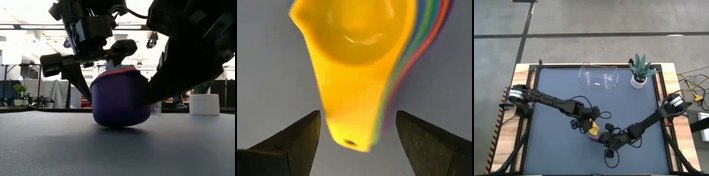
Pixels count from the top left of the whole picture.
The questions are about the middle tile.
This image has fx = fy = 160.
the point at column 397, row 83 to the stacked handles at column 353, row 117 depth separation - 1 inch.
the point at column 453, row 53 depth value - 5 inches.
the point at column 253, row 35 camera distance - 7 inches.
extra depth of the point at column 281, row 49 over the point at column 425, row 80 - 1 inch.
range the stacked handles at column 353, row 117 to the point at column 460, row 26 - 4 inches.
